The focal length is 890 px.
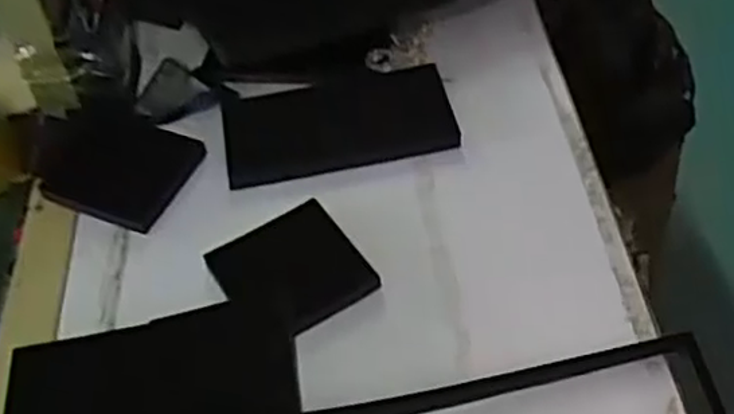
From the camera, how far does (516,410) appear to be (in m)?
0.54

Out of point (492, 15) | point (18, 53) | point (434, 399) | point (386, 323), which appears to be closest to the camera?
point (434, 399)

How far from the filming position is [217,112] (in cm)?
73.0

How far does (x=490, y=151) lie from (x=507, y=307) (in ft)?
0.47

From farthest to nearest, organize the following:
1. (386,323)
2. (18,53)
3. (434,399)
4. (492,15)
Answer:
(492,15), (18,53), (386,323), (434,399)

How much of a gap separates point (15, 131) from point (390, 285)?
1.129 ft

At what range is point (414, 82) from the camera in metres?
0.75

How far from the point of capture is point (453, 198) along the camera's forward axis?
26.21 inches

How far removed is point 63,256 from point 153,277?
0.08 metres

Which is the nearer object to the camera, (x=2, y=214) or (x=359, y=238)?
(x=359, y=238)

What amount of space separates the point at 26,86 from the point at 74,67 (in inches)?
2.99

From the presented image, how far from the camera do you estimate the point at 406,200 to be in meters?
0.67

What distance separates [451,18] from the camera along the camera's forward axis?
2.689 feet

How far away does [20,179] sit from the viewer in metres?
0.73

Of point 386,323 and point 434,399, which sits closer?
point 434,399

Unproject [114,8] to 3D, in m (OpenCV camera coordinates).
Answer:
(-0.219, -0.173, 0.793)

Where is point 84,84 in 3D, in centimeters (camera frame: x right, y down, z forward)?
(-22.2, -9.7, 71.6)

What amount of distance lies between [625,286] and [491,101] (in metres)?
0.20

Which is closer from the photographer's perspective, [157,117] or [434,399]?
[434,399]

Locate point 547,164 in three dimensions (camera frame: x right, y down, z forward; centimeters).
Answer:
(13.9, -3.3, 68.4)

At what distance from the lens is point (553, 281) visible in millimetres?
615

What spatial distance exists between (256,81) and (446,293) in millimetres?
271

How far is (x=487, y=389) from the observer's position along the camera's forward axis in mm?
540
